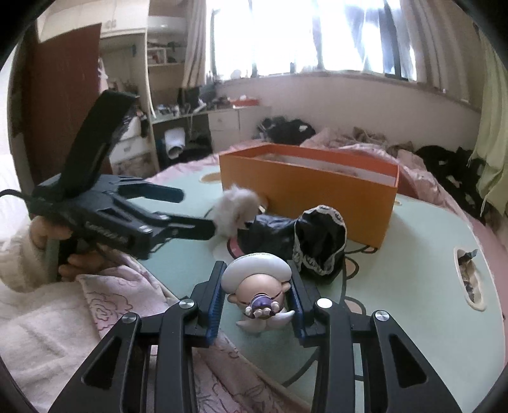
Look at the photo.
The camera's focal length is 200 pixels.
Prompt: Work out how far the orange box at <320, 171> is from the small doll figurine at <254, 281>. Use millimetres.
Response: 140

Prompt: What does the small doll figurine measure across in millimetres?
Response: 33

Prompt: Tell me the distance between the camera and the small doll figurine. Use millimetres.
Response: 91

